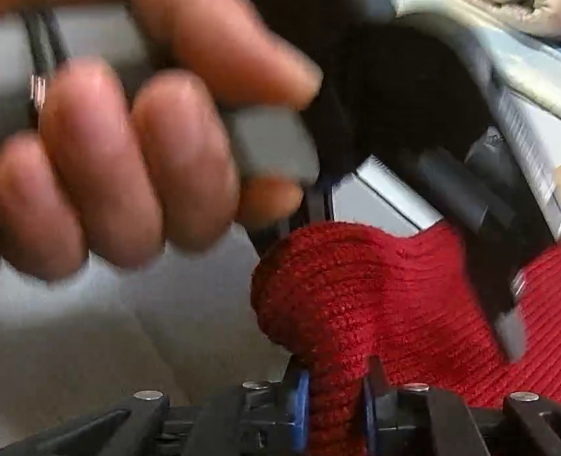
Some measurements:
Q1. Which is further off, the spot at [173, 70] or the spot at [377, 442]? Tell me briefly.
A1. The spot at [173, 70].

Q2. Tell me the distance from the viewpoint to the spot at [292, 405]. Tell me briefly.
A2. Roughly 9.7 centimetres.

Q3. Report the depth value at the spot at [392, 399]. Tell me briefly.
A3. It's about 9.7 centimetres away.

Q4. i need the depth for the spot at [41, 138]
Tell me briefly.
A4. It's about 11.4 centimetres away.

Q5. Please report the distance between the lens and the spot at [506, 167]. Tell me briefly.
A5. Close to 15.2 centimetres.

Q6. What's the distance from my viewpoint to the spot at [352, 410]? Tell me briefly.
A6. Maybe 13.0 centimetres.

